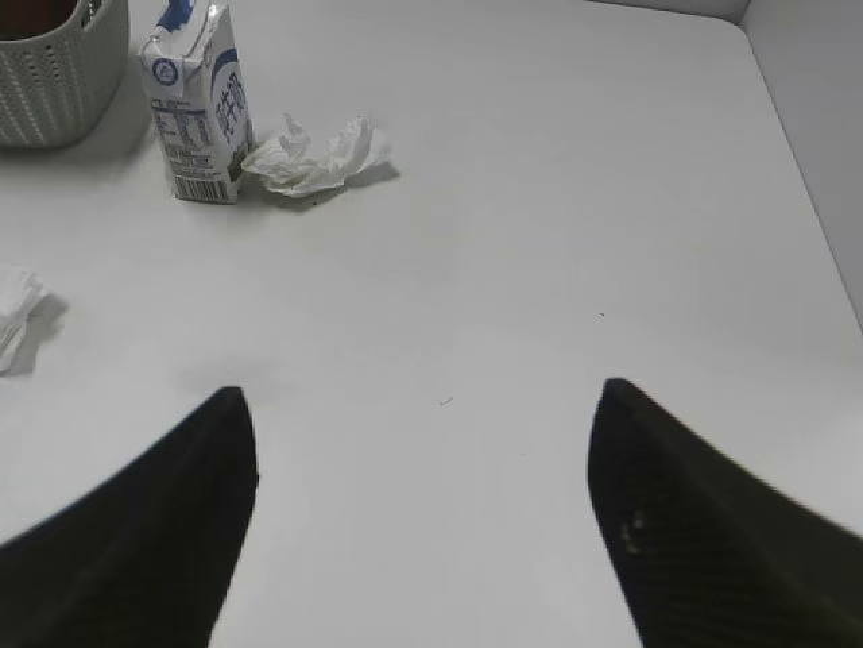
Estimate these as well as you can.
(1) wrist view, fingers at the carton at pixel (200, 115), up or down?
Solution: Up.
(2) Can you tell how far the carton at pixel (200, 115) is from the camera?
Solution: 14.9in.
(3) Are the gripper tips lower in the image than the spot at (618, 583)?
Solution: No.
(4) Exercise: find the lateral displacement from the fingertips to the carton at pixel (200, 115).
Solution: Left by 4.9in.
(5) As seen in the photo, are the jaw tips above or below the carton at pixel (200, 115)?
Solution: Below.
